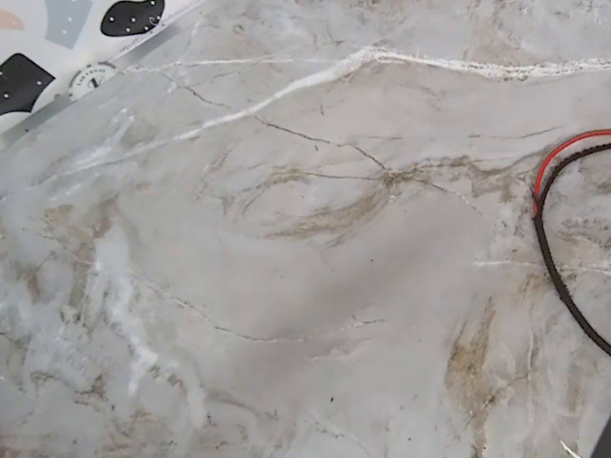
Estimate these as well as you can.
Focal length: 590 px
Query: Say which is more distant from the camera: point (164, 446) or point (93, 173).
(1) point (93, 173)
(2) point (164, 446)
Result: 1
Query: Is point (8, 160) less than 1000mm away from where the picture was taken?
(1) No
(2) Yes
Result: 2
Query: Camera-to-point (256, 192) range?
(1) 406mm
(2) 872mm
Result: 1
Query: Is point (185, 251) farther from the camera than point (40, 91), or is it the other way around?
(1) point (185, 251)
(2) point (40, 91)
Result: 2
Query: Give me the range from the camera to point (180, 23).
(1) 1072mm
(2) 357mm
(3) 515mm
(4) 743mm
Result: 3
